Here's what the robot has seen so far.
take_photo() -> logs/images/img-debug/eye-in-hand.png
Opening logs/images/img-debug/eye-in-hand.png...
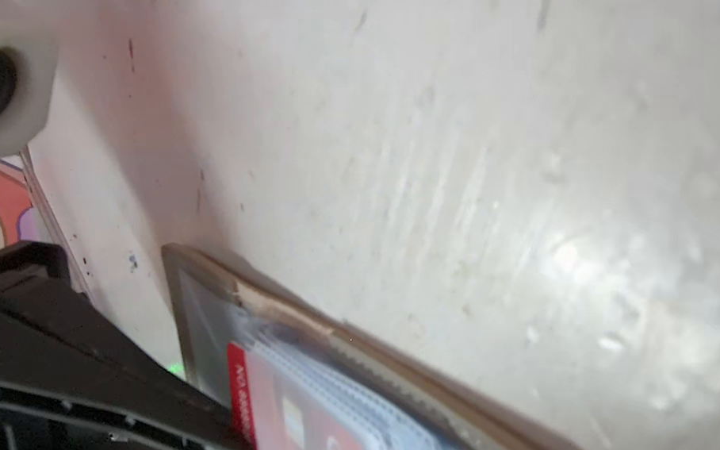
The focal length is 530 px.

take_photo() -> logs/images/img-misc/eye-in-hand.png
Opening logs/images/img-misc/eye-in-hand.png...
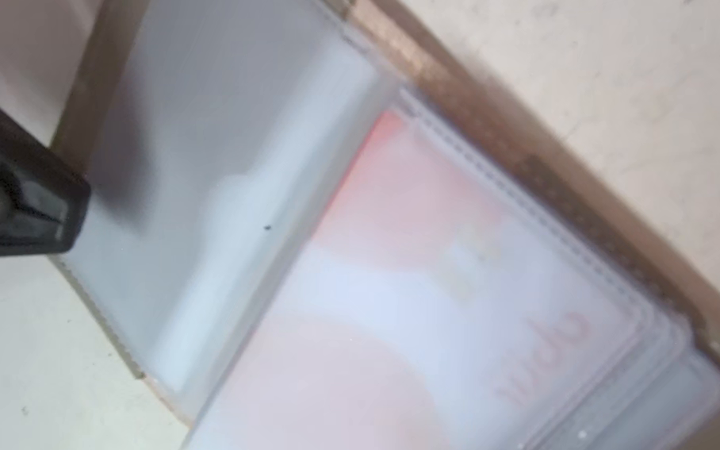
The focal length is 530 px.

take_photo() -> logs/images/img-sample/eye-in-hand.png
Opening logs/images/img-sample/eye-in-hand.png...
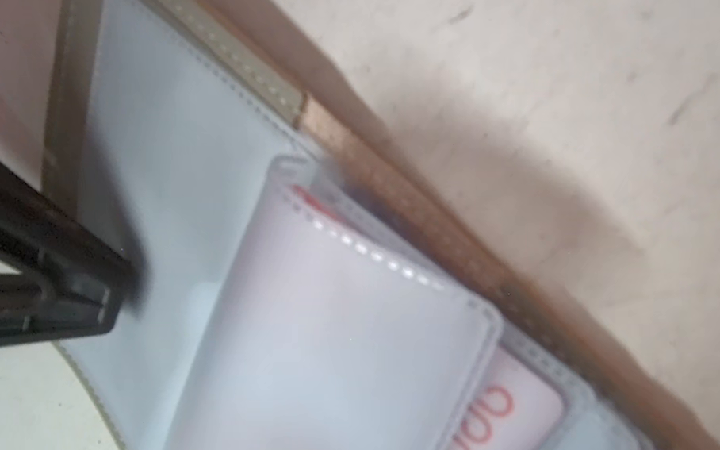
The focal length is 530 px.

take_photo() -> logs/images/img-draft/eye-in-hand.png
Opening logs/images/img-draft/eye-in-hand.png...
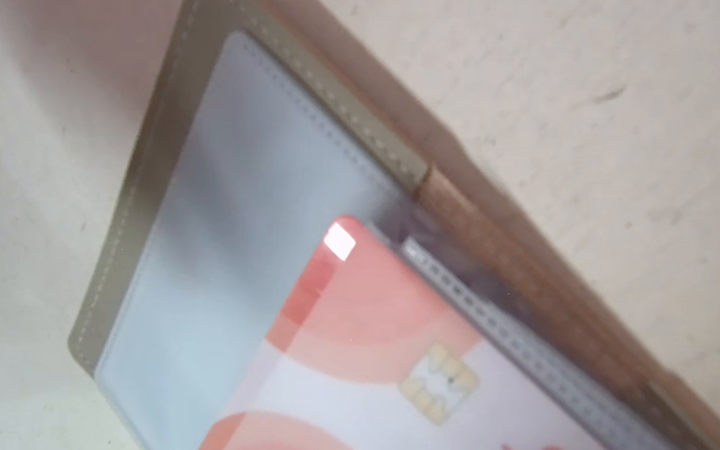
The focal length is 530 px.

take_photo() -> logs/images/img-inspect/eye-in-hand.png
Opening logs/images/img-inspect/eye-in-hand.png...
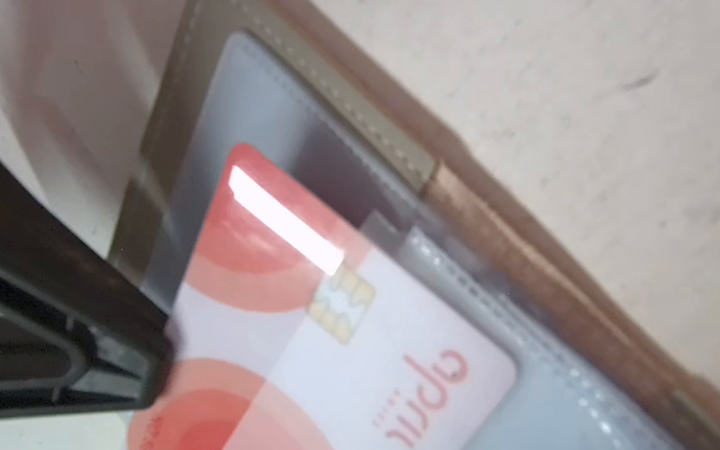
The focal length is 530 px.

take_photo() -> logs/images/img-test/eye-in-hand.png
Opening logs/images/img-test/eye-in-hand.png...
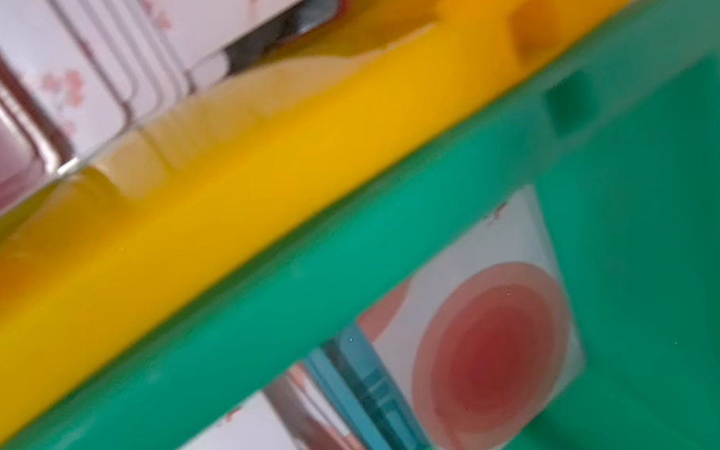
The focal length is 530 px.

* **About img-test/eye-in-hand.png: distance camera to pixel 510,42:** 6.8 cm
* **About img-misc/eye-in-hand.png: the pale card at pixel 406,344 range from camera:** 9.3 cm
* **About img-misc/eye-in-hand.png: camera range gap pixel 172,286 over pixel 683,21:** 5.1 cm
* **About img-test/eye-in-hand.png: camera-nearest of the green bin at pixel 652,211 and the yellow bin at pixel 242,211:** The yellow bin
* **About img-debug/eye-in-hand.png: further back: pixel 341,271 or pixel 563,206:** Pixel 341,271
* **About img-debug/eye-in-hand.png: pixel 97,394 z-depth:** 13.7 cm
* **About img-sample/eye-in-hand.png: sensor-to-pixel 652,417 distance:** 7.0 cm
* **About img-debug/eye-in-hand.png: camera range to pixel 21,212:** 59.5 cm
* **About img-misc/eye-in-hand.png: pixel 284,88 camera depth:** 10.9 cm
